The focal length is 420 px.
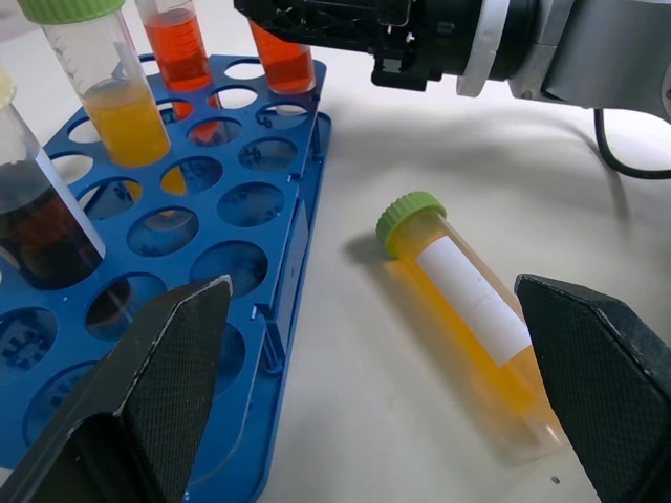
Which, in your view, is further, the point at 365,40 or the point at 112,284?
the point at 365,40

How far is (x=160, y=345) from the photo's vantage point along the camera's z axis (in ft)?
0.214

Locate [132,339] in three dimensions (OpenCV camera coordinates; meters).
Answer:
(-0.033, 0.014, 0.067)

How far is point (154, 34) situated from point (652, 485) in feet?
0.883

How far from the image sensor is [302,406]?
162 mm

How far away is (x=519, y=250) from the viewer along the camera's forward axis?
0.209m

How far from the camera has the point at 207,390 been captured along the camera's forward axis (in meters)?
0.083

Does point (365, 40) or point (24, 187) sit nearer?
point (24, 187)

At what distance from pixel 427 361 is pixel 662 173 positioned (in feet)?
0.595

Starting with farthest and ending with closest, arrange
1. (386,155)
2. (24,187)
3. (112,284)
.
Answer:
1. (386,155)
2. (112,284)
3. (24,187)

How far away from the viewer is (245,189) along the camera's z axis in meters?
0.193

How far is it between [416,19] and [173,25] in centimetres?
13.2

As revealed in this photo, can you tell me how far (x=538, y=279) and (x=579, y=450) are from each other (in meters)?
0.035

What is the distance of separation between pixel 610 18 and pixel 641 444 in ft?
0.591

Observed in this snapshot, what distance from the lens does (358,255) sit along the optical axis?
212 millimetres

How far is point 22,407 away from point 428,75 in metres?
0.214

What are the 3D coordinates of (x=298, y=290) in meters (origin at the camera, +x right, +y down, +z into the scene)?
(-0.017, 0.017, 0.192)

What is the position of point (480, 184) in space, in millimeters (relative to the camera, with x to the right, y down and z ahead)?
(85, -40, 241)

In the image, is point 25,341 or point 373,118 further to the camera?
point 373,118

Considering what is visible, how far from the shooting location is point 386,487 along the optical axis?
0.465 ft

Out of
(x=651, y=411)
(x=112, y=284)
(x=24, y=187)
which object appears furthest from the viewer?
(x=112, y=284)

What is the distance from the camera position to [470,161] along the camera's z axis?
0.256 m

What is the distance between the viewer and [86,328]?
139 mm
